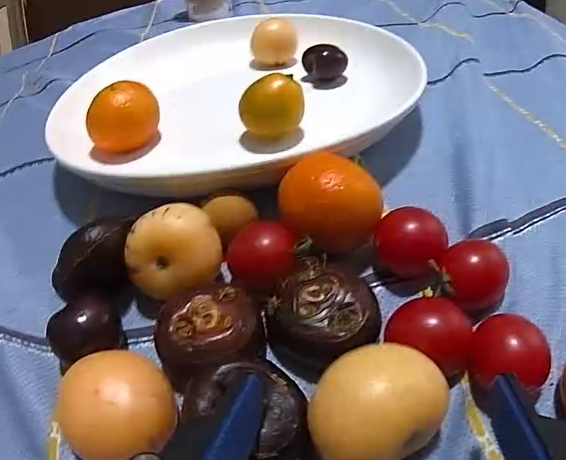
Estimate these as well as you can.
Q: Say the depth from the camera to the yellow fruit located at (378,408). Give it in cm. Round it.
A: approx. 11cm
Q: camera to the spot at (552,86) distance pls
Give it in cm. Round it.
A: approx. 31cm
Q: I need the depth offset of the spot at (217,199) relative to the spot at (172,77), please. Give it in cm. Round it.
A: approx. -15cm
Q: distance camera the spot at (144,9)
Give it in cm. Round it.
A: approx. 60cm
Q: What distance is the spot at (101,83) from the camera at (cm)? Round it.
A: approx. 32cm
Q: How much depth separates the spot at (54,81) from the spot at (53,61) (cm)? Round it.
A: approx. 7cm
